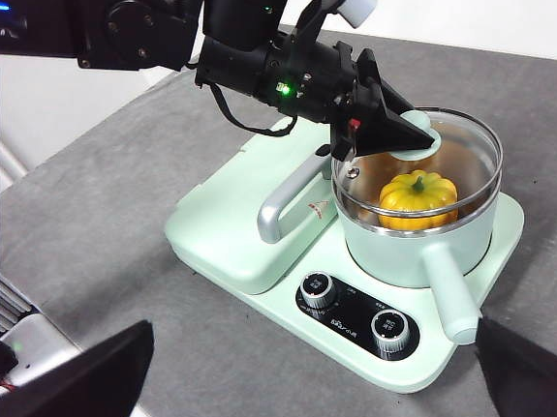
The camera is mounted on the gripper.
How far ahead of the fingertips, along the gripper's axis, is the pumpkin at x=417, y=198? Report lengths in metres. ~0.316 m
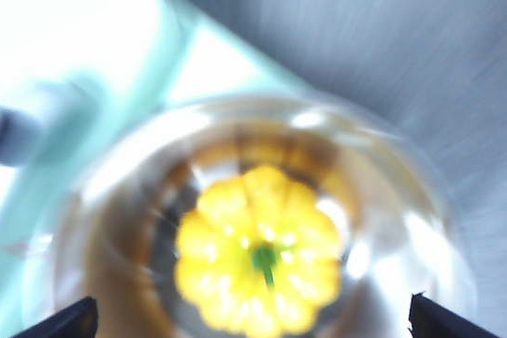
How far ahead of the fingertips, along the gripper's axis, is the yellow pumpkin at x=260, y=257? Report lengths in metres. ~0.064 m
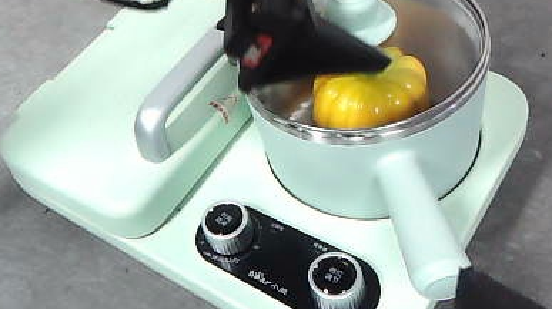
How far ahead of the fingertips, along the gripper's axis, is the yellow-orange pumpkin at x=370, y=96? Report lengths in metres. ~0.312 m
